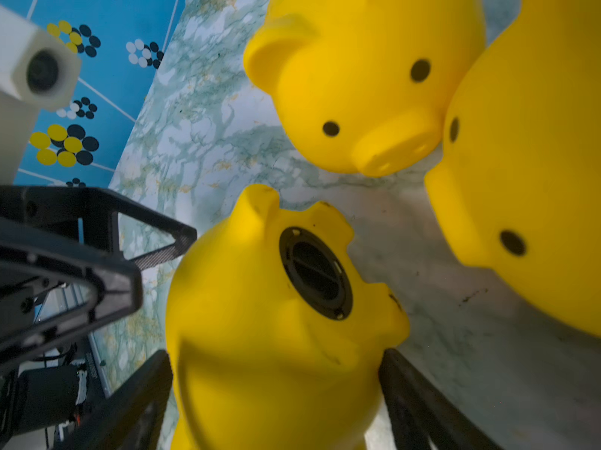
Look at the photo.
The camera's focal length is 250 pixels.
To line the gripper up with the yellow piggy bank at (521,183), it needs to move 0.065 m to the right.
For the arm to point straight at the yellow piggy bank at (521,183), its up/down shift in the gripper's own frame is 0.067 m up.
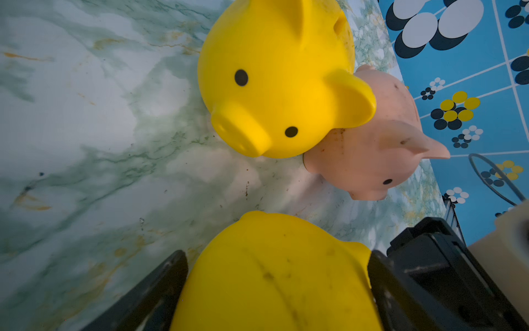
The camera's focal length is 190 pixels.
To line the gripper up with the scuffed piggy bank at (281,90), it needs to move 0.004 m to the right.
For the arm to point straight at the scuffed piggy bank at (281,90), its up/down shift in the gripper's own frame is 0.073 m up.
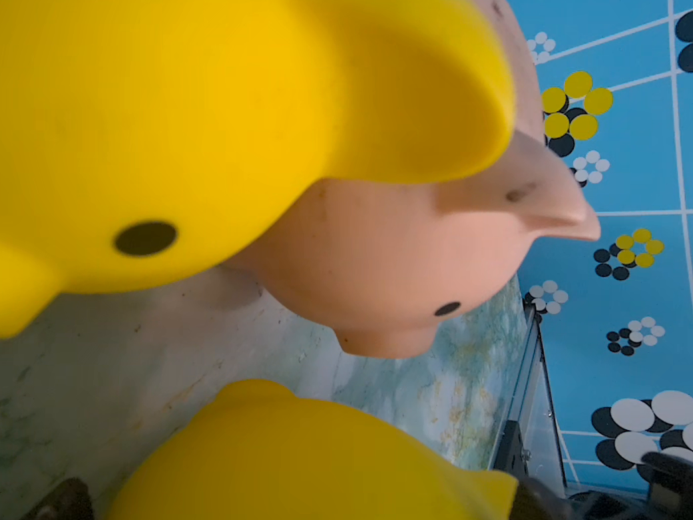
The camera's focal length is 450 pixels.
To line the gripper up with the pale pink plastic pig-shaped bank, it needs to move 0.022 m to the right.
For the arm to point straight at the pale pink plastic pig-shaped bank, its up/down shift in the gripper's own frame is 0.039 m up.
